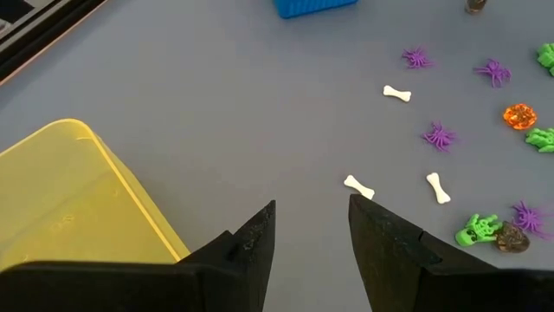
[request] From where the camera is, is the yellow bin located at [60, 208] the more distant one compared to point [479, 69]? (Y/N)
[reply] N.
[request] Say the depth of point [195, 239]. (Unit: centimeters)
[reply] Approximately 21 cm.
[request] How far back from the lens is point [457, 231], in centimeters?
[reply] Approximately 22 cm.
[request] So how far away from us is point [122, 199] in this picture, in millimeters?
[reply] Approximately 220 mm.
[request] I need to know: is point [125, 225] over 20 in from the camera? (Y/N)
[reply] N.
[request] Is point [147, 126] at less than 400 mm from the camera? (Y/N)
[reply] Y.
